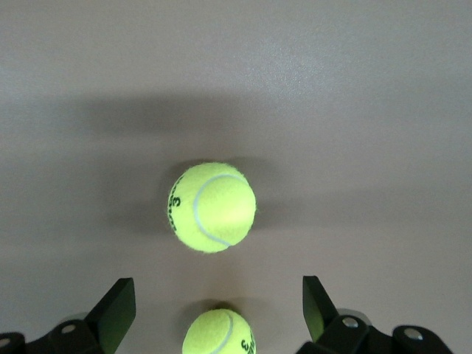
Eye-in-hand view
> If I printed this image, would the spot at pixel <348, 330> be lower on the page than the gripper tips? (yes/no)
yes
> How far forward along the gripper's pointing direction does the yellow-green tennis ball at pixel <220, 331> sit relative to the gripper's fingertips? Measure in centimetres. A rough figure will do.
8 centimetres
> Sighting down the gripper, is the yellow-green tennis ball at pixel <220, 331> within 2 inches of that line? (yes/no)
no
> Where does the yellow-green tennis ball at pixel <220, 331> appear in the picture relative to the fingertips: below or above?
below
